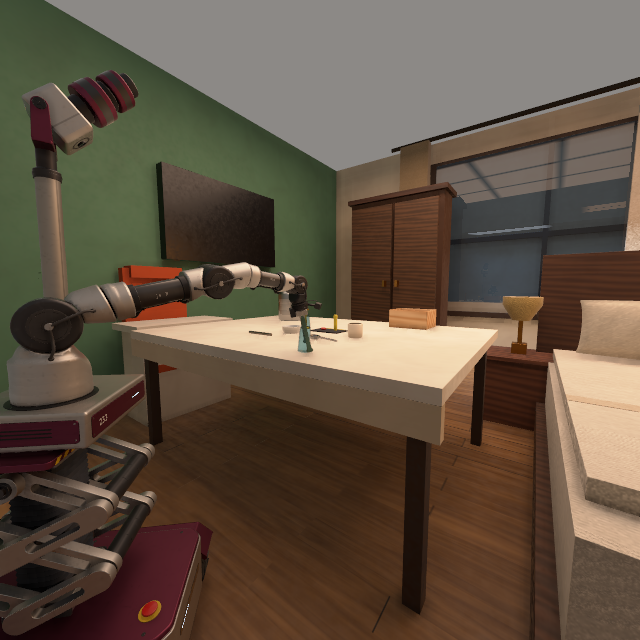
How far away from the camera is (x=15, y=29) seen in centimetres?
194.0

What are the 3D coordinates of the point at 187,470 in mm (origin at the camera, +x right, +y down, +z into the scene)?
(-752, 854, 1686)

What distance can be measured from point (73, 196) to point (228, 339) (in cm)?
183.9

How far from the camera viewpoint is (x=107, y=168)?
2.393 m

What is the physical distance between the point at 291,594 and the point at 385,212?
3.776 meters

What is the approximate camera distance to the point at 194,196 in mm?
2898

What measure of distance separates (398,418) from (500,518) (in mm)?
954

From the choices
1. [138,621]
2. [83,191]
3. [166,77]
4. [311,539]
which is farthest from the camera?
[166,77]

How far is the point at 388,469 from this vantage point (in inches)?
66.63

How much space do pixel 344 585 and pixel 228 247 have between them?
3006mm

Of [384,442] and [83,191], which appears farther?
[83,191]

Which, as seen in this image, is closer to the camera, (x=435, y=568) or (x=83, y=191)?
(x=435, y=568)

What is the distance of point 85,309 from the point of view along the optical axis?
68.9cm

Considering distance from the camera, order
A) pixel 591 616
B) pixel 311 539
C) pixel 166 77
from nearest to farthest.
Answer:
pixel 591 616 < pixel 311 539 < pixel 166 77

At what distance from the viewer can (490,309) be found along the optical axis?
3851mm

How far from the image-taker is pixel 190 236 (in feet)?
9.478

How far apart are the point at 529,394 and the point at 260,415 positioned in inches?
79.71

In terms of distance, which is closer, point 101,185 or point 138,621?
point 138,621

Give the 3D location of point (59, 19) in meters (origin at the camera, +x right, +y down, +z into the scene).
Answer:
(-1.849, -2.133, 2.109)

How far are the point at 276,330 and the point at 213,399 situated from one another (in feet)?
3.965

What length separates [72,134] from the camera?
2.528 feet

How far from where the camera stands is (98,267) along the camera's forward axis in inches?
93.85

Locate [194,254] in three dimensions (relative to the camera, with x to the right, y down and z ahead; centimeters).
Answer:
(-123.9, -64.7, 293.4)
